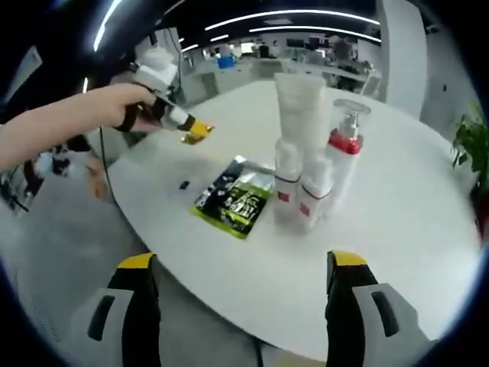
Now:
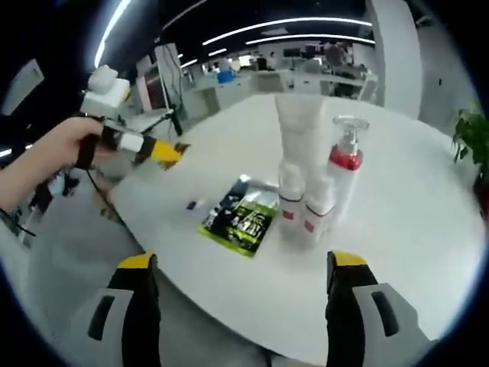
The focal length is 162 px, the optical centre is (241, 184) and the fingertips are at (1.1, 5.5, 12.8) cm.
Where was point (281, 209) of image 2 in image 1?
[276, 190]
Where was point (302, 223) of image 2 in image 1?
[297, 206]
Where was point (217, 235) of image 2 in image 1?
[209, 215]
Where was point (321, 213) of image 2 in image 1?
[318, 196]
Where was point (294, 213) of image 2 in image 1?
[290, 195]
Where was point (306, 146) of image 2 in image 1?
[304, 127]
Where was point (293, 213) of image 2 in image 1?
[289, 195]
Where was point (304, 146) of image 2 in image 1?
[302, 127]
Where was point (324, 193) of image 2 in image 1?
[321, 176]
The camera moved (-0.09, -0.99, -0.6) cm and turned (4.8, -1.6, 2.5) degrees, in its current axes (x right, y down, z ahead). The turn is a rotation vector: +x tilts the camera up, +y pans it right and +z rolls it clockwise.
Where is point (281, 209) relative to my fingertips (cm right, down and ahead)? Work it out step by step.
In image 1: (276, 190)
Lens distortion: small
Corrected for the turn = (276, 190) rotated by (-4.8, 1.6, -2.5) degrees = (282, 202)
Disparity in y = 202 − 209 = -7 px, too small to triangulate
Depth ≈ 20.4 cm
Right of the camera = (x − centre x) × depth ÷ focal length = (281 − 241) × 20.4 ÷ 162 = 5.0 cm
Down from the camera = (y − centre y) × depth ÷ focal length = (209 − 184) × 20.4 ÷ 162 = 3.1 cm
From the fingertips = (right, down, depth) − fingertips = (5.0, 3.1, 20.4) − (1.1, 5.5, 12.8) = (3.9, -2.4, 7.6) cm
Between the fingers? no
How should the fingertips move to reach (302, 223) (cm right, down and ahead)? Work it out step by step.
In image 1: (297, 206)
Lens distortion: small
Corrected for the turn = (297, 206) rotated by (-4.8, 1.6, -2.5) degrees = (304, 218)
Disparity in y = 218 − 223 = -5 px, too small to triangulate
Depth ≈ 19.5 cm
Right of the camera ≈ 7.8 cm
Down from the camera ≈ 5.1 cm
From the fingertips = (right, down, depth) − fingertips = (7.8, 5.1, 19.5) − (1.1, 5.5, 12.8) = (6.7, -0.4, 6.7) cm
Between the fingers? no
